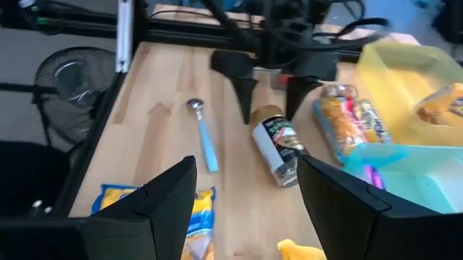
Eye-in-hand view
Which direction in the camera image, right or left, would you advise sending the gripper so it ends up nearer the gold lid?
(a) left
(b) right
(b) right
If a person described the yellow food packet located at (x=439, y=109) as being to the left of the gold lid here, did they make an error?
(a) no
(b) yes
(b) yes
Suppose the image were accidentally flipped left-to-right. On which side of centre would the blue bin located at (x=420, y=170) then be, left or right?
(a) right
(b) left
(b) left
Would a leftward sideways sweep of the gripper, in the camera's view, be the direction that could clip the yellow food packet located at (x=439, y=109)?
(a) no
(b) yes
(a) no
